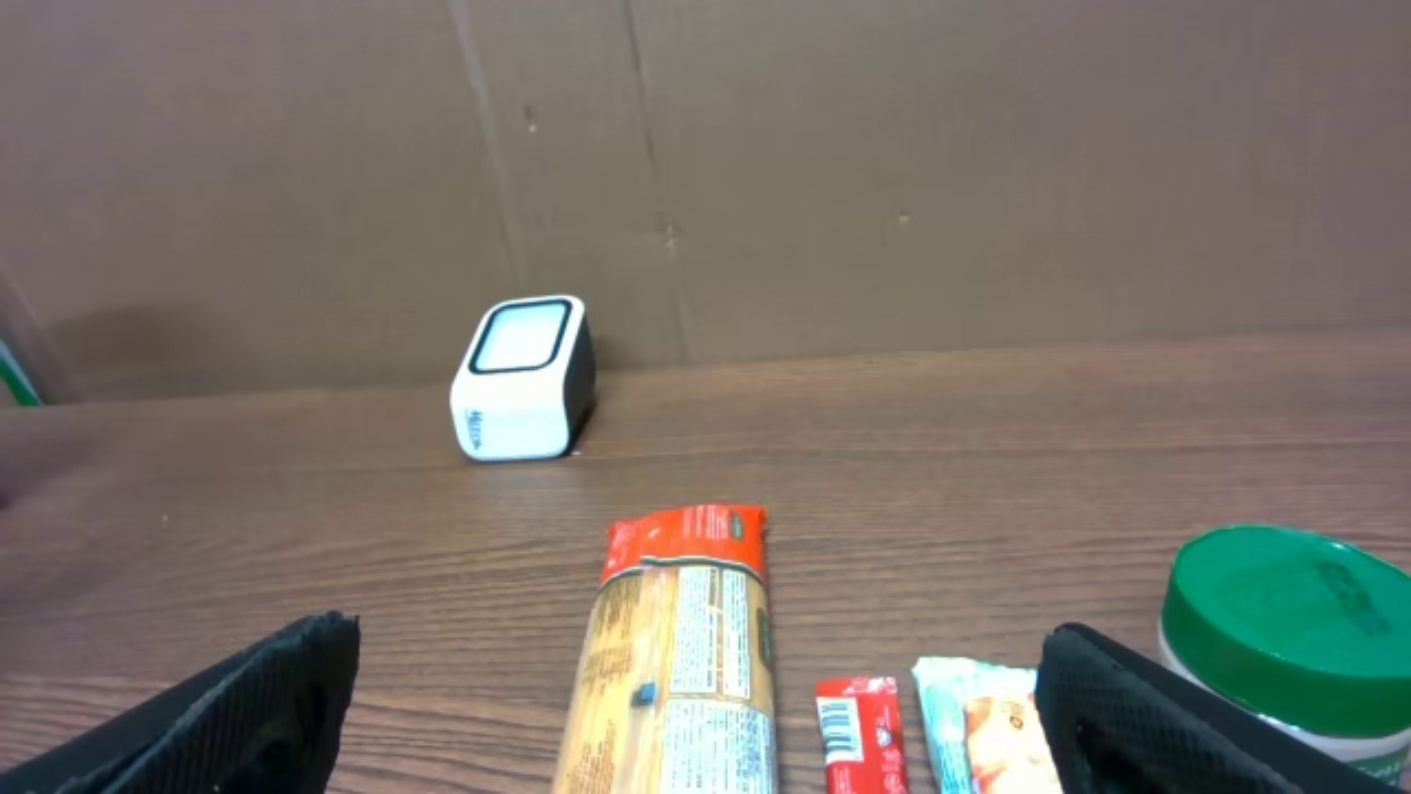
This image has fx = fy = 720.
To make 'the thin red bar is ___ the camera than the white scanner' false, which would you put in the blank, farther from or closer to? -> Farther from
With fake shallow focus locked on the nearest part of the scene, which of the long pasta packet at pixel <677, 660> or the white scanner would look softer? -> The white scanner
Starting from the centre of the picture, which direction leads toward the green-lidded jar, left or right? -> Right
Which thirds line could the green-lidded jar reach without crossing the centre of the frame: left or right? -> Right
If x-coordinates increased from the right edge toward the left edge, would the long pasta packet at pixel <677, 660> have a higher x-coordinate than the teal-and-orange packet at pixel <986, 724>? -> Yes
If the image were flipped left-to-right, on which side of the thin red bar would the white scanner be, right or left? -> Right
